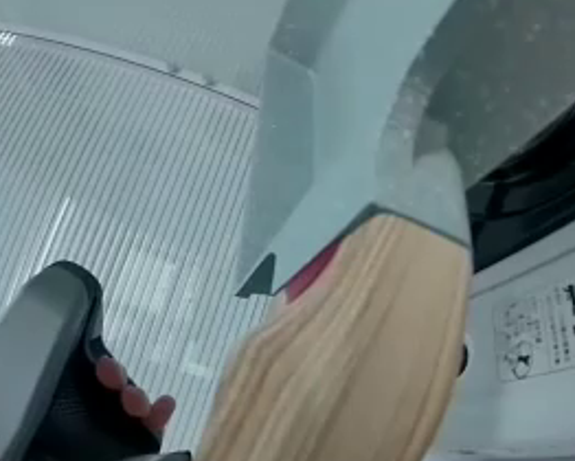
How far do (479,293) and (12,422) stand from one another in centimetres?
22.4

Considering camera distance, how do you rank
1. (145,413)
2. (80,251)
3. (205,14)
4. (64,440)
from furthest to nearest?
1. (205,14)
2. (80,251)
3. (145,413)
4. (64,440)

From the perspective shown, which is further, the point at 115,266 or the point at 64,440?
the point at 115,266

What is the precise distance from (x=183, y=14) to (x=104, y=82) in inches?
13.97

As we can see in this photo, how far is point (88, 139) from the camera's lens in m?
0.75

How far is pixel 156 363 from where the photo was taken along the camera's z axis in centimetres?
67.4

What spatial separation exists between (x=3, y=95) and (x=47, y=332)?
1001mm

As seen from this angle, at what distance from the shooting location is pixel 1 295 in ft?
1.91

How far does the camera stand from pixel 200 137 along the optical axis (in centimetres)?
85.9

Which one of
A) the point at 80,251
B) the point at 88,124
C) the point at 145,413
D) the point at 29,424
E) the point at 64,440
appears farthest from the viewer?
the point at 88,124

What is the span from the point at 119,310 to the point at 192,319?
0.17 m

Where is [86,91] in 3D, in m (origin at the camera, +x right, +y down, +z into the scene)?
(-0.515, -0.399, 0.783)

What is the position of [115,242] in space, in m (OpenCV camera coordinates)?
(-0.400, 0.017, 0.712)

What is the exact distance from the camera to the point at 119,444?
0.12 metres

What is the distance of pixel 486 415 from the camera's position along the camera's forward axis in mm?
143

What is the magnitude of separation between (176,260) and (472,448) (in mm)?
708

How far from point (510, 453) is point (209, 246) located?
72.8cm

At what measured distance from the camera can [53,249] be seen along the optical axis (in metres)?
0.66

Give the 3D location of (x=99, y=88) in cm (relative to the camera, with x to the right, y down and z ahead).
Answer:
(-48.2, -40.3, 79.7)

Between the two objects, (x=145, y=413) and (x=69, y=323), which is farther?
(x=145, y=413)

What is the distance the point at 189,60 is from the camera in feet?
2.98

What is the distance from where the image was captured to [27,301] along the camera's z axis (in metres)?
0.09

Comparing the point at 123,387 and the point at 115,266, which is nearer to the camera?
the point at 123,387
